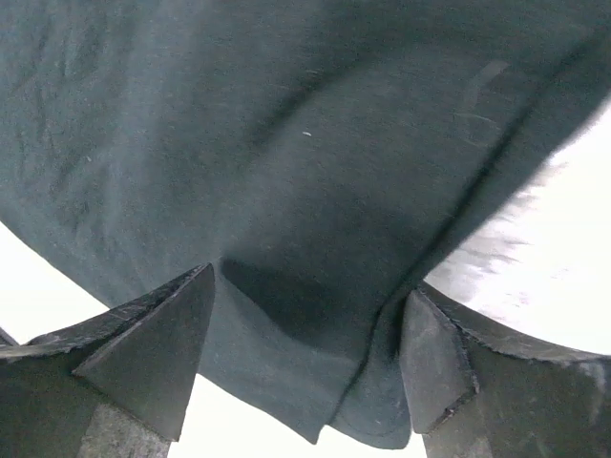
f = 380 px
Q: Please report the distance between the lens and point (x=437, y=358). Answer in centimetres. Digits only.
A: 9.2
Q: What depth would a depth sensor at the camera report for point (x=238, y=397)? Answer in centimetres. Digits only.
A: 20.7
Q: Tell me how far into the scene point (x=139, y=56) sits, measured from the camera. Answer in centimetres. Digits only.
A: 15.2
